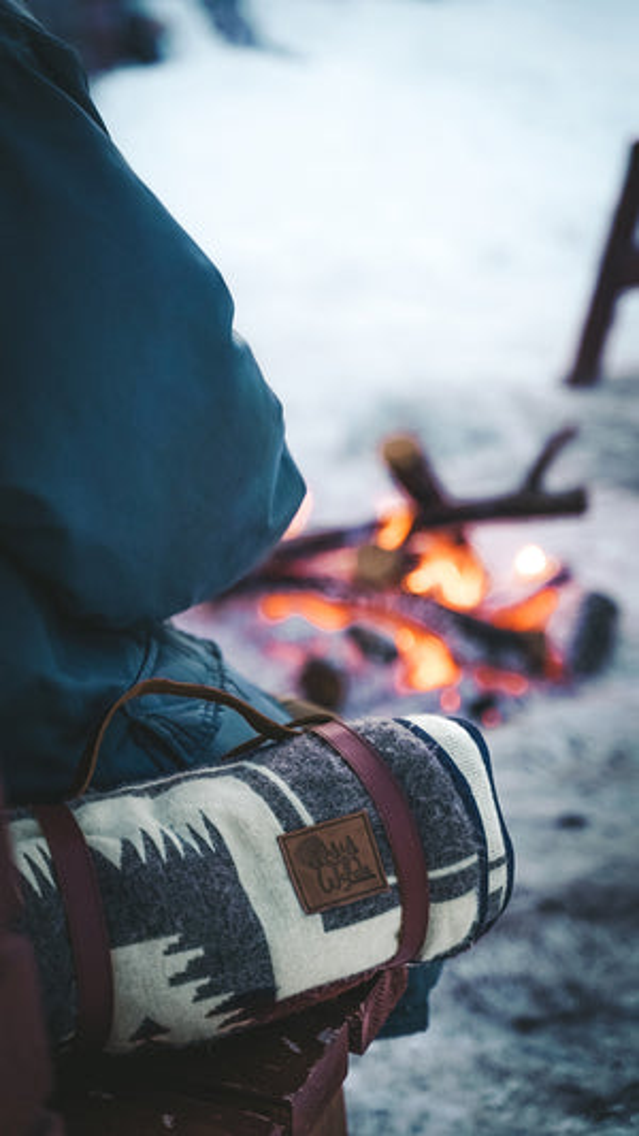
1. Measure the straight-line distance from the burning log at (446, 504) to the rolled wool blanket at (250, 883).
Options: 1.66 meters | 7.43 meters | 3.51 meters | 0.78 meters
1.66 meters
2. Quick one: depth of the rolled wool blanket at (250, 883)?
Options: 0.42 meters | 3.35 meters | 0.84 meters | 1.68 meters
0.84 meters
